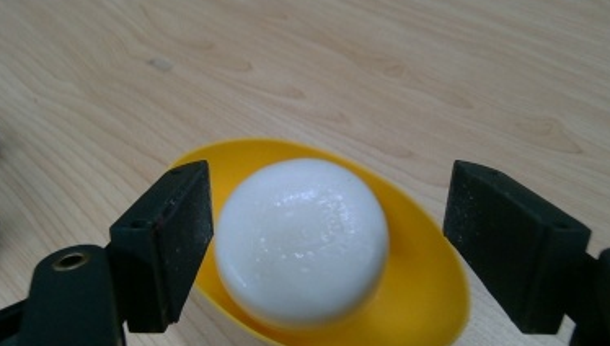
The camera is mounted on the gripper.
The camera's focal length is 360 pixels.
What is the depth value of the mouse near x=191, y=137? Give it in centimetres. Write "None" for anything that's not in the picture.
None

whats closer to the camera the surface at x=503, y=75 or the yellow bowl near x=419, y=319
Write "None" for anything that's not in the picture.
That would be the yellow bowl near x=419, y=319.

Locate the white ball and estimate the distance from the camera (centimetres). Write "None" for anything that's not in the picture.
x=300, y=240, 12.4 cm

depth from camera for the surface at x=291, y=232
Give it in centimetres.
The surface at x=291, y=232 sits about 12.6 cm away.

